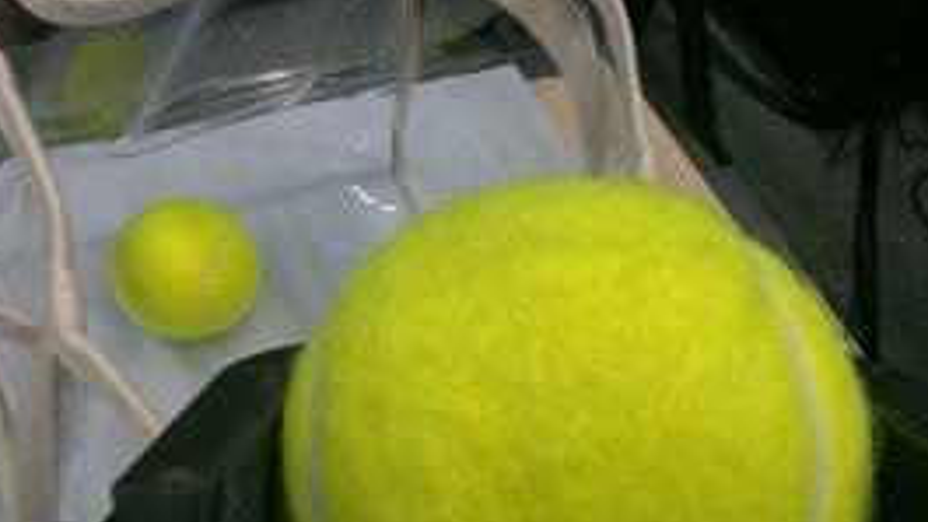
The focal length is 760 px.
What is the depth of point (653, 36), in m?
1.64
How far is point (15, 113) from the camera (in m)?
0.18
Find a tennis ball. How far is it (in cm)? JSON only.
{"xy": [579, 436], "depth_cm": 6.9}
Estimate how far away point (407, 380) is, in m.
0.07
